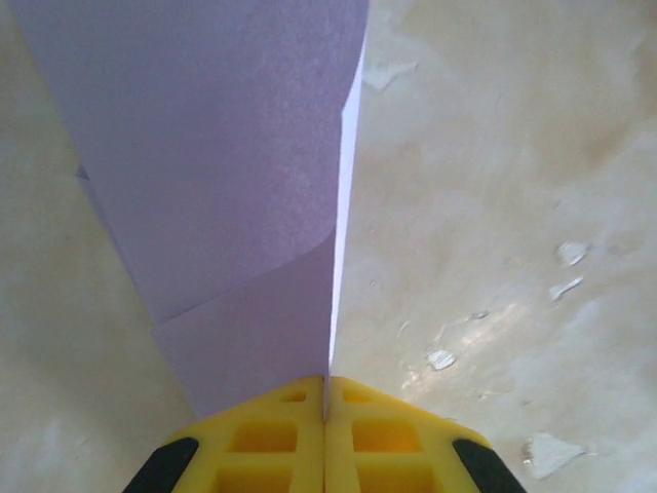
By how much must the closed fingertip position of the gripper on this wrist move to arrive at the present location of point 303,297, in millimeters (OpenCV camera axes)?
(-6, -22, 14)

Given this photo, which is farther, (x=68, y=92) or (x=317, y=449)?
(x=68, y=92)

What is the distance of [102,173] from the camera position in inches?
4.07

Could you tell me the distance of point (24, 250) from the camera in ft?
0.339

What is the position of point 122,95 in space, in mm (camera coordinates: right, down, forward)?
(-51, -40, 102)

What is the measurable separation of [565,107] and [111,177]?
0.124 m

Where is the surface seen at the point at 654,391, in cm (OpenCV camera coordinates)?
(9.5, 4.1, 11.5)

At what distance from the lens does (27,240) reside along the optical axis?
10.3cm

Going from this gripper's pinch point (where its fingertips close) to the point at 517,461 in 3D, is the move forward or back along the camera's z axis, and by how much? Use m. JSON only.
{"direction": "forward", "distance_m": 0.019}

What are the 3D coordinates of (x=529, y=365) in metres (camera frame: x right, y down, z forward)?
(0.058, 0.032, 0.112)

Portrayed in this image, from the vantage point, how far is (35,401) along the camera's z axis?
105mm

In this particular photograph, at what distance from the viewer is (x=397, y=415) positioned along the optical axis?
0.236 feet

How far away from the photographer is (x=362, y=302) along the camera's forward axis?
109mm

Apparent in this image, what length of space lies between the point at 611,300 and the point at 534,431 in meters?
0.043

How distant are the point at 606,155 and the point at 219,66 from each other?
0.108 m

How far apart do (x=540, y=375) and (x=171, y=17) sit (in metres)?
0.138

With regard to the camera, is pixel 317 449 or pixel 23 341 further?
pixel 23 341

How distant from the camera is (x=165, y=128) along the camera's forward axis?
0.337ft

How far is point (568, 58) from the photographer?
111 millimetres

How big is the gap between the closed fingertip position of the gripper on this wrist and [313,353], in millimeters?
16

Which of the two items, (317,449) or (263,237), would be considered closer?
(317,449)

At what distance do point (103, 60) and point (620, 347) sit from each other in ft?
0.527

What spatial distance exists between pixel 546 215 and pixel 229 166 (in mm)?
87

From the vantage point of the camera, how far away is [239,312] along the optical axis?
10.7 cm

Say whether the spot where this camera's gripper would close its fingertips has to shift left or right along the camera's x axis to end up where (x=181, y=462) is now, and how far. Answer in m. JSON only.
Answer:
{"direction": "left", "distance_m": 0.021}
